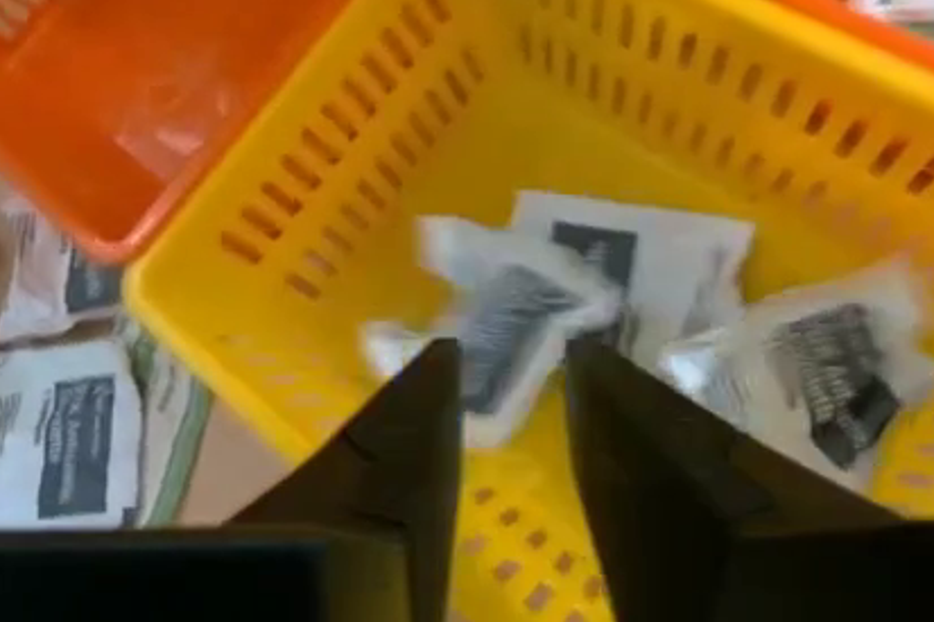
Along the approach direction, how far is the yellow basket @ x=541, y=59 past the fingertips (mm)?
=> ~92 millimetres
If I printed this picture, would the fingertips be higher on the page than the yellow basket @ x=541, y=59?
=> no
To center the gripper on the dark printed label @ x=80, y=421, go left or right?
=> left
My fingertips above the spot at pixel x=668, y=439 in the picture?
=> yes
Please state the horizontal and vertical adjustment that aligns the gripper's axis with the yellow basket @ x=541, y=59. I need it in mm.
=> right 12 millimetres; up 33 millimetres
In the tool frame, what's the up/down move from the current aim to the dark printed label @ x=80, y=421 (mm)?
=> down 58 millimetres
